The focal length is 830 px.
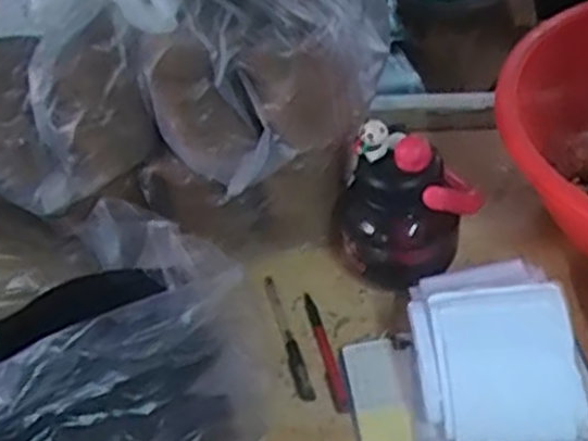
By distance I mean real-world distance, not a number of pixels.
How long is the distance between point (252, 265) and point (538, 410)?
1.035ft

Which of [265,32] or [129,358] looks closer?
[129,358]

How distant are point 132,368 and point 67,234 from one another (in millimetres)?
215

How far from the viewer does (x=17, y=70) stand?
0.717 m

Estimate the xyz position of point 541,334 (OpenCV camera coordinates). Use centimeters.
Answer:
(20.2, 9.3, 66.9)

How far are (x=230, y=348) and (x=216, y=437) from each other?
0.070 m

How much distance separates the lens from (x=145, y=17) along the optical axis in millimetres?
730

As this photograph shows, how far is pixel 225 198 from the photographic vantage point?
773mm

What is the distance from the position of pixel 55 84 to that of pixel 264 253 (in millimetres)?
267

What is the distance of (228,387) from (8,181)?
0.279 metres

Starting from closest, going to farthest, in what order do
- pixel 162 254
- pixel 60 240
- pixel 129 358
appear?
pixel 129 358 < pixel 162 254 < pixel 60 240

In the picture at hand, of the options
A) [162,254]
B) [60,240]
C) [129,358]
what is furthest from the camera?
[60,240]

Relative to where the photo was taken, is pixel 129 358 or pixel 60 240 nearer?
pixel 129 358

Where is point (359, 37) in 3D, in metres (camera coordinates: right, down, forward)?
(0.062, -0.173, 0.782)

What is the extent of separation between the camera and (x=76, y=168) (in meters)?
0.764

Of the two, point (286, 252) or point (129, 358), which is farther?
point (286, 252)

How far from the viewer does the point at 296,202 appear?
80.9 cm

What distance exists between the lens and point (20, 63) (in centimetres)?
72.0

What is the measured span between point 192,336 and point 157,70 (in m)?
0.232

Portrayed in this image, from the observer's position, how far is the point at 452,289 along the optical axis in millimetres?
712

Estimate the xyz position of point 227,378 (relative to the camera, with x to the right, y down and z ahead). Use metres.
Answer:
(-0.053, 0.127, 0.669)

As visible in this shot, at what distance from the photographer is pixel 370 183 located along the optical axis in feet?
2.431

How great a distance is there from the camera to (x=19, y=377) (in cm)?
61.0
